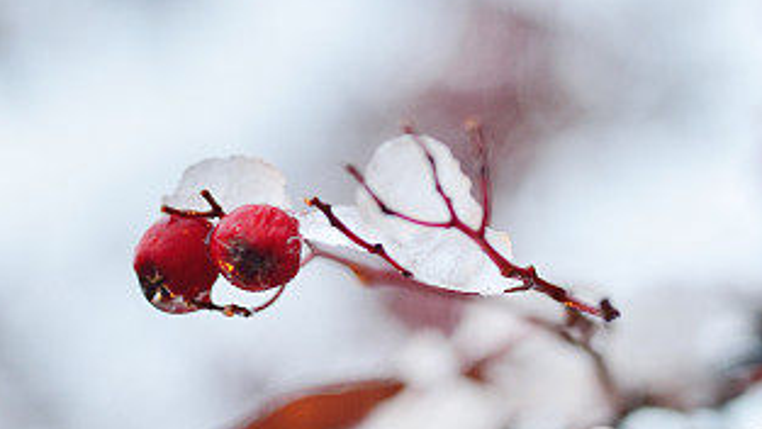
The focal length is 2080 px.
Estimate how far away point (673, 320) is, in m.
0.209
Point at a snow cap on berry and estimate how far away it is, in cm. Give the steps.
Pixel: (230, 184)
Opposite edges: (166, 196), (286, 179)
Size in pixels = √((286 − 166)² + (196 − 179)²) = 121 px
Physical size ≈ 1.0 cm
Distance = focal length × physical size ÷ size in pixels = 2080 × 1.0 ÷ 121 = 17.2 cm
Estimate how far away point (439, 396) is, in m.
0.228
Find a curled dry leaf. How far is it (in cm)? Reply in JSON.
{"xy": [312, 415], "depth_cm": 21.3}
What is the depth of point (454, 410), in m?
0.227
